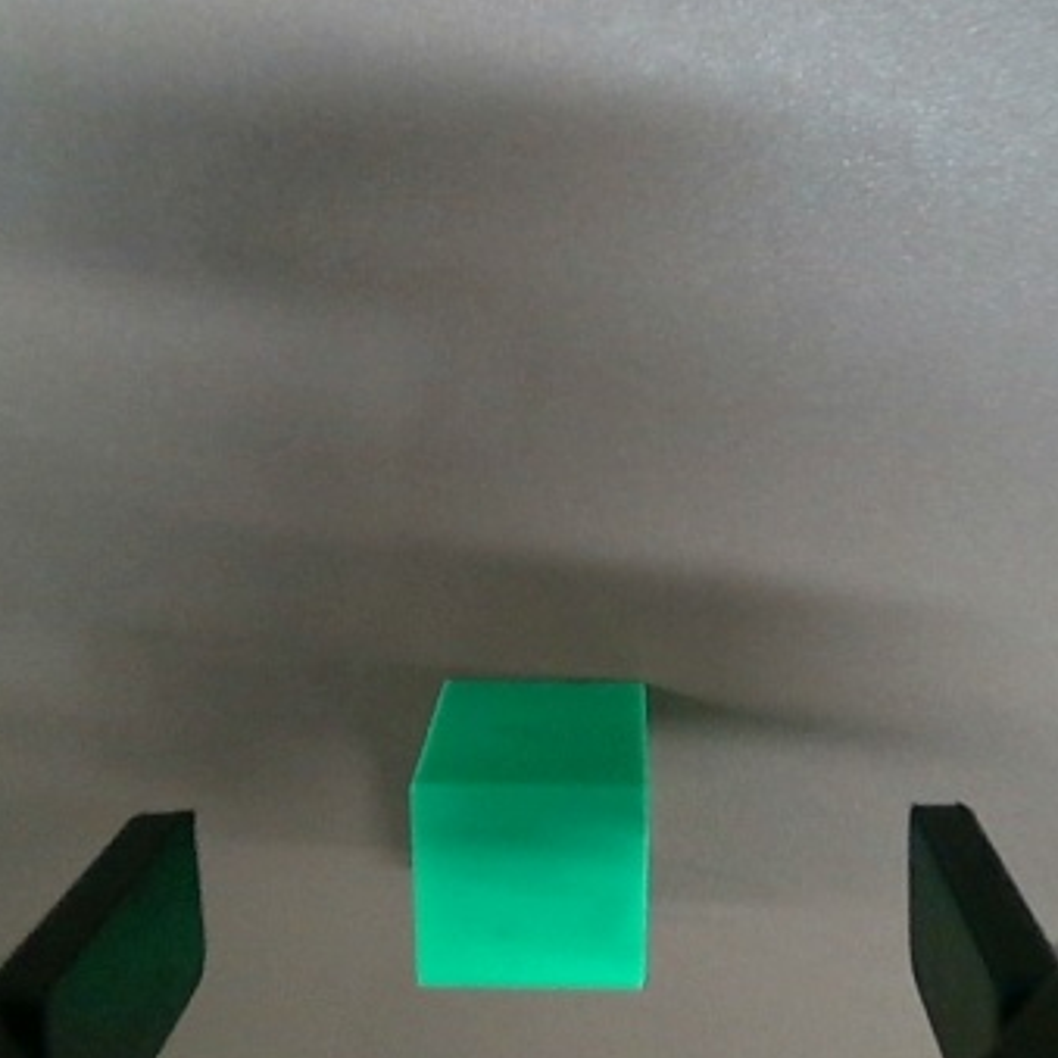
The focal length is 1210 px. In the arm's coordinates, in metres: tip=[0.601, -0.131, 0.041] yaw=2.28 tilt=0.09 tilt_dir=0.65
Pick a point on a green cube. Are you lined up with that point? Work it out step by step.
Green cube: at (535, 766)
Going straight down, the gripper lands at: (561, 768)
Gap right in the picture ≈ -0.003 m
Gap up in the picture ≈ -0.001 m
Picture right, in the arm's axes = (cos(yaw), sin(yaw)) = (cos(2.28), sin(2.28)) = (-0.651, 0.759)
Picture up, in the arm's axes = (-sin(yaw), cos(yaw)) = (-0.759, -0.651)
Move = gap right * picture right + gap up * picture up = -0.003 * (-0.651, 0.759) + (-0.001) * (-0.759, -0.651) = (0.003, -0.002) m
New position = tip + move = (0.601, -0.131) + (0.003, -0.002) = (0.604, -0.133) m
Length of the move = sqrt(0.003^2 + (-0.002)^2) = 0.004 m
Lined up (within 0.02 m)? 0.004 < 0.02, so yes
